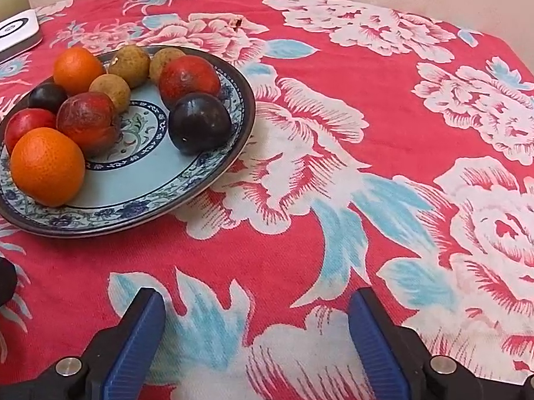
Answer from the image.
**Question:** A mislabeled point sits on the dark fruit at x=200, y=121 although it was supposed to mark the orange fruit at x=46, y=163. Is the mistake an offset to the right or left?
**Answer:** Right.

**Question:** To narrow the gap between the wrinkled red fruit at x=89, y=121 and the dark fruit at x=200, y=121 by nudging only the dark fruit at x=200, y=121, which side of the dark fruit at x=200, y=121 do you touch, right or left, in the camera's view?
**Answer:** Right.

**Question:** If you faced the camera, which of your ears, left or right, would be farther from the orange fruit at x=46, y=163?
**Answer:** Left.

